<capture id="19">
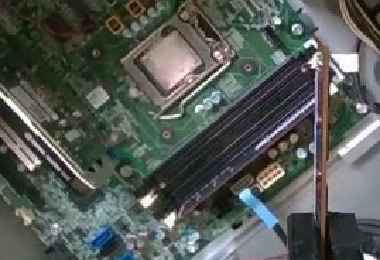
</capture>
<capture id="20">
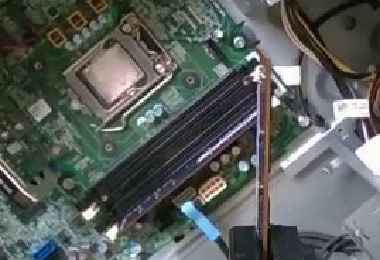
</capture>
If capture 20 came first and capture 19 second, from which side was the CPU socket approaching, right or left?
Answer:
Left
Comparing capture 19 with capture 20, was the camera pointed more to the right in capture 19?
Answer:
No
